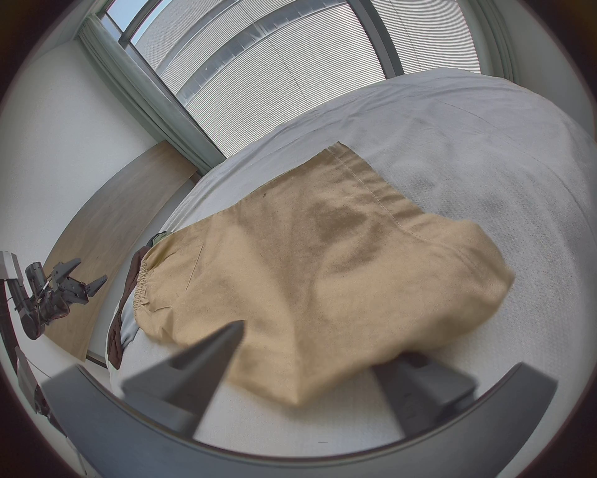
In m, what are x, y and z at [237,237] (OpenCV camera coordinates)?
(-0.080, -0.002, 0.203)

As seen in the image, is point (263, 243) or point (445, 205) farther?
point (263, 243)

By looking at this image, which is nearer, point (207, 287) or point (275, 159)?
point (207, 287)

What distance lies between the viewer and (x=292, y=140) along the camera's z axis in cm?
42.0

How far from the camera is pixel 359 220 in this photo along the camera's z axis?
0.391 feet

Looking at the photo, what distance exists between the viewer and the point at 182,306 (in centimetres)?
13.5

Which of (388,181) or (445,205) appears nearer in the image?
(445,205)

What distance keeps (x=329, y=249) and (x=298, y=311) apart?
5.0cm

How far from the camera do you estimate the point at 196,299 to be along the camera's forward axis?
5.37 inches

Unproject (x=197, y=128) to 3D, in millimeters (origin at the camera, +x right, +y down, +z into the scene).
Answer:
(-747, -823, 933)

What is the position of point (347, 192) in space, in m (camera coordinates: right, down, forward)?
(0.046, -0.043, 0.142)

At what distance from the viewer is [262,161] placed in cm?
42.1

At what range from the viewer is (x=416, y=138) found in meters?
0.15

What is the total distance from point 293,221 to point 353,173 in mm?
80

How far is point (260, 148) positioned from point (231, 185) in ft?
0.80

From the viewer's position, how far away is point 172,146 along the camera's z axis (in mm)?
982

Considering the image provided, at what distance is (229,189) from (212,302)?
369 millimetres

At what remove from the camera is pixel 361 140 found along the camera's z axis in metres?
0.22

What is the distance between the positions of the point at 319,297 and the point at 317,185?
12.3 centimetres

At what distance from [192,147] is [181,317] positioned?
1.37 metres

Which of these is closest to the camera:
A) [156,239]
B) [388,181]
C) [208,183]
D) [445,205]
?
[445,205]

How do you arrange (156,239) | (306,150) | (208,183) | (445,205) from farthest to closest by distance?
(208,183) → (156,239) → (306,150) → (445,205)

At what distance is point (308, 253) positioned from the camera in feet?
0.42
